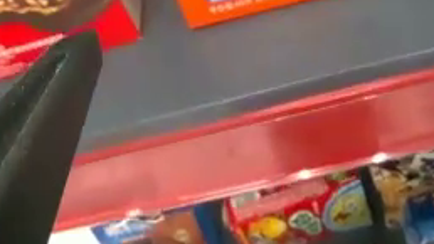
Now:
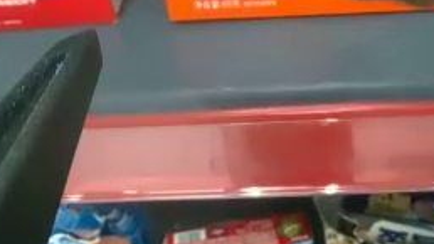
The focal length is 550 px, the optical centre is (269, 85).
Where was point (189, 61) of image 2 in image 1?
[217, 67]
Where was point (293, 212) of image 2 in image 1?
hidden
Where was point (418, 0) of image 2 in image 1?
out of view
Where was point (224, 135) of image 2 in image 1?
[264, 132]
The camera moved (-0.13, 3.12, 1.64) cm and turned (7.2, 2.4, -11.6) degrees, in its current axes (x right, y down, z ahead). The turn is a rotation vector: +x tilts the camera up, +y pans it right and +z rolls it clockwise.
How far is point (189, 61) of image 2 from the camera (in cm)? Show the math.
In image 1: (217, 67)
Lens distortion: small
Corrected for the turn = (217, 67) rotated by (-7.2, -2.4, 11.6) degrees = (191, 123)
Disparity in y = 123 - 61 = 62 px
Pixels from centre = 123 - 85 = 38 px
Depth = (focal length × move down - pixels from centre × move ahead) / disparity = (550 × 3.12 - 38 × 1.64) / 62 = (1716 - 62.32) / 62 = 1653.68 / 62 = 26.7 cm
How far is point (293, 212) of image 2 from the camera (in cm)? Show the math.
In image 1: hidden, so can't triangulate
Estimated depth ≈ 58.4 cm
